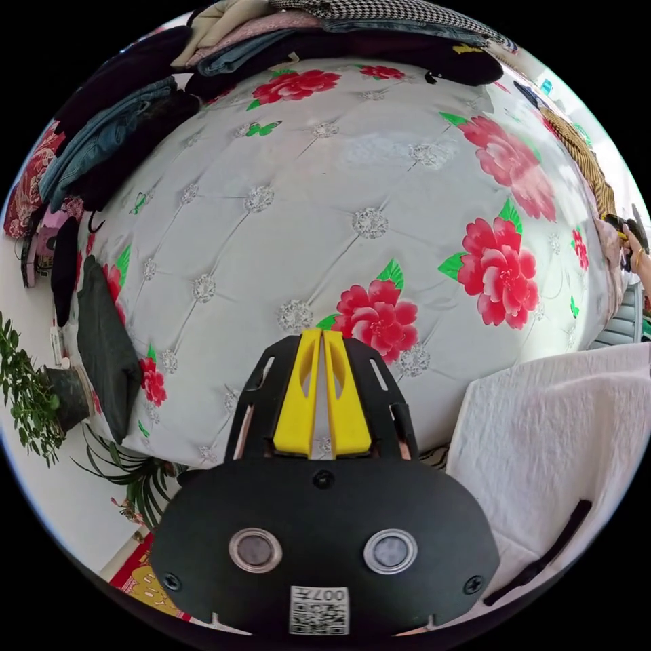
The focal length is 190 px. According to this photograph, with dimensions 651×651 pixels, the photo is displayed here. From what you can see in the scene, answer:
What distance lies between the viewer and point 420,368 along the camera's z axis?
0.599 ft

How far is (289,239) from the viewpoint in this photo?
183 millimetres

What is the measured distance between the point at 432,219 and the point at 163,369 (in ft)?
1.316

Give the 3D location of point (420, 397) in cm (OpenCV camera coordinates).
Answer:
(9.8, 7.2, 18.4)

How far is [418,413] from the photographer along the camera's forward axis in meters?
0.186

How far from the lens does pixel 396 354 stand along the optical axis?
18.4cm

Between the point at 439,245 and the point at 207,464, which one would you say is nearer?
the point at 439,245

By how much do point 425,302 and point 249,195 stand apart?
0.757 ft

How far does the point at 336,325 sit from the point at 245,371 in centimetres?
11.4

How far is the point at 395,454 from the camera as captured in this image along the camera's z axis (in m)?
0.057

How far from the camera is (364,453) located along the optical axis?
0.199 feet

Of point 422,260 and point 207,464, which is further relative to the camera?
point 207,464

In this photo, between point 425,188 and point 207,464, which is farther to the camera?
point 207,464

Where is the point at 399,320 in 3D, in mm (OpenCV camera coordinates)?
(70, -10, 181)

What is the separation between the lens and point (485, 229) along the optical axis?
6.32 inches

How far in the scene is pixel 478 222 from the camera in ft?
0.525

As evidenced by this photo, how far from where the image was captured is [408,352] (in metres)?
0.183

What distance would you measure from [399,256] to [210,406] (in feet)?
0.936

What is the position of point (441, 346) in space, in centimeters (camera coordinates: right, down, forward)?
(11.9, 1.8, 17.9)

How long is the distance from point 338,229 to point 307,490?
201 millimetres

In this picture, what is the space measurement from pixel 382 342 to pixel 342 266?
8.5 cm
